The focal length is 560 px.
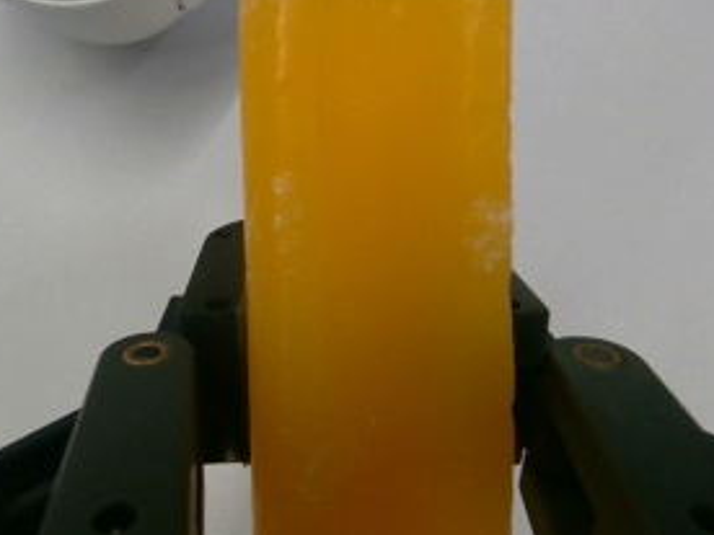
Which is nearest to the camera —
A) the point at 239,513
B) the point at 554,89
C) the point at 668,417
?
the point at 668,417

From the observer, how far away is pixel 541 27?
21.0 cm

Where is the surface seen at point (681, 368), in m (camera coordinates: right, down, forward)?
(0.111, 0.035, 0.203)

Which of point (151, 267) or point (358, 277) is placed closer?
point (358, 277)

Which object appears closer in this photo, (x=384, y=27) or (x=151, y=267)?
(x=384, y=27)

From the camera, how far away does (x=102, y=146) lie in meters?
0.187

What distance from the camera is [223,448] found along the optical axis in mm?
84

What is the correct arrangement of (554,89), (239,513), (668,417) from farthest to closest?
1. (554,89)
2. (239,513)
3. (668,417)

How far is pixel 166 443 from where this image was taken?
58 mm

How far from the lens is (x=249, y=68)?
0.071 metres

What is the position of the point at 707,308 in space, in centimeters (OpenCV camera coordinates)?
(12.1, 1.5, 20.7)

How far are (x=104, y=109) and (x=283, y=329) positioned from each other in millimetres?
155

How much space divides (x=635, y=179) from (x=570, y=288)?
0.151 feet

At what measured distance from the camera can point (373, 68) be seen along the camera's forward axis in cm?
7.1

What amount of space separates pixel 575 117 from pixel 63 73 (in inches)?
7.13

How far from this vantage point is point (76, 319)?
17.9 cm

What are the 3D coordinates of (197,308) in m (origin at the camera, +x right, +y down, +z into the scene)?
(-0.024, 0.006, 0.082)

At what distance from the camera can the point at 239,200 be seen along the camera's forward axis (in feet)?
0.626

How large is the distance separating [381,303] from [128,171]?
14.6cm

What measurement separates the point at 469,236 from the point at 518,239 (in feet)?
0.439

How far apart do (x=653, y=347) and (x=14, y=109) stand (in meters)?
0.236

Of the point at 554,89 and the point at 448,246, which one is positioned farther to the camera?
the point at 554,89

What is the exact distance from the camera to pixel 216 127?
0.193m
